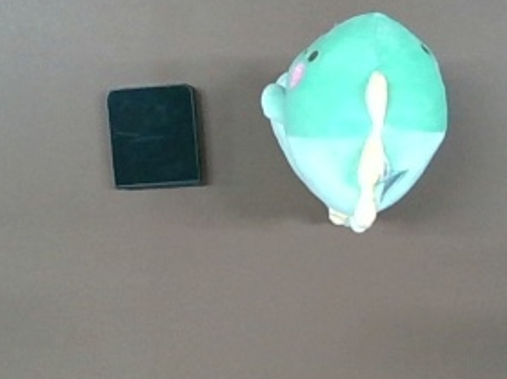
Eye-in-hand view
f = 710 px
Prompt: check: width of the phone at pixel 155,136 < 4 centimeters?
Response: No

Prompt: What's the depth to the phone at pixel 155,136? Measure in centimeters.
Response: Approximately 58.0 centimeters

